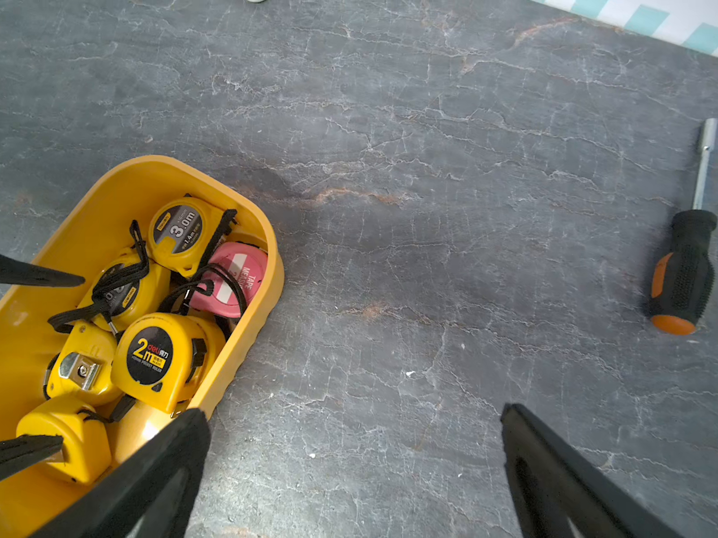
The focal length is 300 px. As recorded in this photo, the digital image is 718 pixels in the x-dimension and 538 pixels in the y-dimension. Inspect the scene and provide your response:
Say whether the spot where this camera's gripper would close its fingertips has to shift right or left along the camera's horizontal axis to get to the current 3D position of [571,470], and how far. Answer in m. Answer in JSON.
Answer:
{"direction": "right", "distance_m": 0.051}

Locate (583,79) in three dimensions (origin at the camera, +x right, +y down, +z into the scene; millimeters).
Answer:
(231, -182, 311)

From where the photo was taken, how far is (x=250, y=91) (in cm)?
32.4

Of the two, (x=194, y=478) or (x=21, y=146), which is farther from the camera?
(x=21, y=146)

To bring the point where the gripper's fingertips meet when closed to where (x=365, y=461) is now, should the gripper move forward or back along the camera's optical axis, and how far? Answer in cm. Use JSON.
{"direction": "forward", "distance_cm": 13.6}

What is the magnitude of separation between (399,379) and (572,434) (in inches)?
5.19

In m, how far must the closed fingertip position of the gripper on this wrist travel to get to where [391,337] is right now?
0.16

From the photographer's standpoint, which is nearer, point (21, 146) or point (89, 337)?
point (89, 337)

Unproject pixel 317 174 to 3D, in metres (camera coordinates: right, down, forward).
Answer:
(-0.041, -0.088, 0.295)

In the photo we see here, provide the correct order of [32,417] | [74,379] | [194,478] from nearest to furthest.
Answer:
[194,478], [32,417], [74,379]

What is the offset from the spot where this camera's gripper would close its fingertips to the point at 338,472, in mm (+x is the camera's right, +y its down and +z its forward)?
(-14, 95, 135)

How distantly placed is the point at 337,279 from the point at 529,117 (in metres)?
0.24

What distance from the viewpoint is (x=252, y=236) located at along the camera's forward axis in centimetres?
26.6

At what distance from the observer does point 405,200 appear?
28.5 cm

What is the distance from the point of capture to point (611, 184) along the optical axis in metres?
0.28

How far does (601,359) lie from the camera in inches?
9.63

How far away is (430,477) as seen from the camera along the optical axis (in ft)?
0.75

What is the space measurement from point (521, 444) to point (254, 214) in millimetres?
194

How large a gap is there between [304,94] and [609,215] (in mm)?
315

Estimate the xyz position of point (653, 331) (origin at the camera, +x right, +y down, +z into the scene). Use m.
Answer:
(0.234, 0.046, 0.248)

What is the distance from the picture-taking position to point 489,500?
22.4 cm

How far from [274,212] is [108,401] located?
19.9 centimetres

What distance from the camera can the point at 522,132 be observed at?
298mm

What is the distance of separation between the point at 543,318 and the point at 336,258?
0.588 ft

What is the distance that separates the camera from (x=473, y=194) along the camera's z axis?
28.3cm

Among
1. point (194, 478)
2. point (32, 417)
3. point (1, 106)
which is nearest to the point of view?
point (194, 478)

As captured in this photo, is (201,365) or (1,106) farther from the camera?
(1,106)
